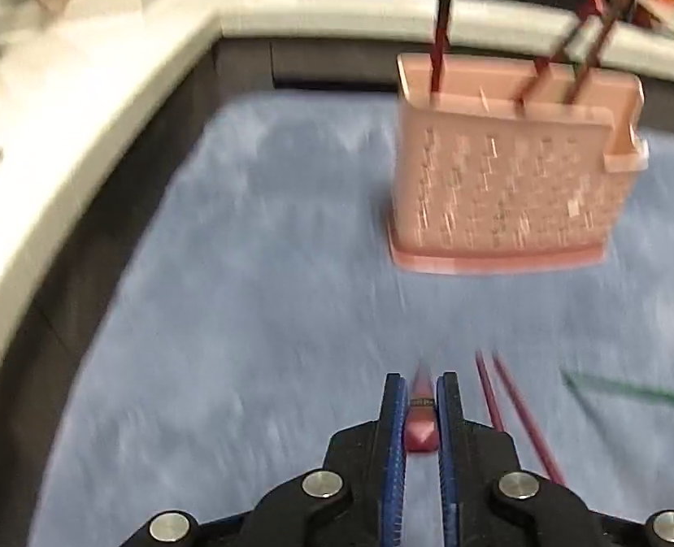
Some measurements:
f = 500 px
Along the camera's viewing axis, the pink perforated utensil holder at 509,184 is 32.1 cm out.
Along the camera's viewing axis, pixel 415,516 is 26.1 cm out.
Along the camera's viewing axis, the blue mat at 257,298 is 37.1 cm out.
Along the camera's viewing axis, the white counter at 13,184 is 37.9 cm out.
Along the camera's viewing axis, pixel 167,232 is 42.0 cm out.
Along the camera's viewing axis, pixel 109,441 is 29.6 cm out.
